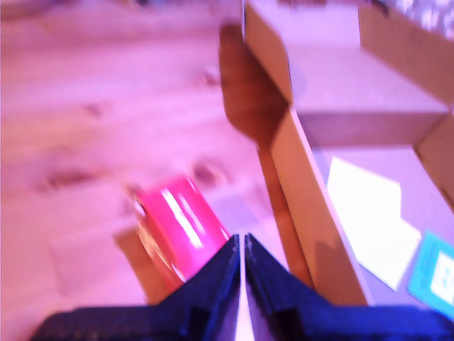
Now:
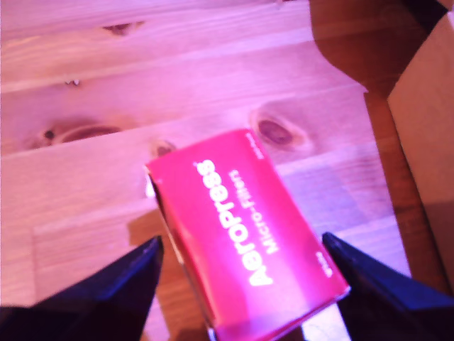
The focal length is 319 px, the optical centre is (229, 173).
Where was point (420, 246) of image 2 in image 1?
[288, 234]
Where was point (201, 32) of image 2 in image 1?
[151, 110]
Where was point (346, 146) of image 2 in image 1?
[246, 180]
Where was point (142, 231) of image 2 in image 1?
[122, 239]
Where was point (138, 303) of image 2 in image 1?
on the gripper
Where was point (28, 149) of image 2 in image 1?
[37, 192]
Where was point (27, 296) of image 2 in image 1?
[50, 283]
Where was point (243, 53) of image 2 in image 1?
[180, 124]
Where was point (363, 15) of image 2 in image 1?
[256, 98]
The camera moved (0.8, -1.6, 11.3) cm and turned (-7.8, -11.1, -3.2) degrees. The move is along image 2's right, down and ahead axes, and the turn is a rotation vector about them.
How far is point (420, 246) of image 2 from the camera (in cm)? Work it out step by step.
Same point in image 1: (288, 234)
Lens distortion: small
Corrected for the turn = (288, 234) rotated by (7.8, 11.1, 3.2) degrees = (351, 197)
Shift in x = 351 - 420 = -69 px
Pixels from centre = 351 - 229 = 122 px
Depth = (focal length · move right - pixels from centre · move ahead) / shift = (319 · 0.8 - 122 · 11.3) / (-69) = (255.2 - 1378.6) / (-69) = -1123.4 / (-69) = 16.3 cm
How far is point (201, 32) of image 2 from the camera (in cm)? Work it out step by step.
Same point in image 1: (151, 110)
Lens distortion: small
Corrected for the turn = (151, 110) rotated by (7.8, 11.1, 3.2) degrees = (218, 63)
Shift in y = 63 - 32 = 31 px
Pixels from centre = 63 - 173 = -110 px
Depth = (focal length · move down - pixels from centre · move ahead) / shift = (319 · (-1.6) - (-110) · 11.3) / 31 = (-510.4 - (-1243)) / 31 = 732.6 / 31 = 23.6 cm
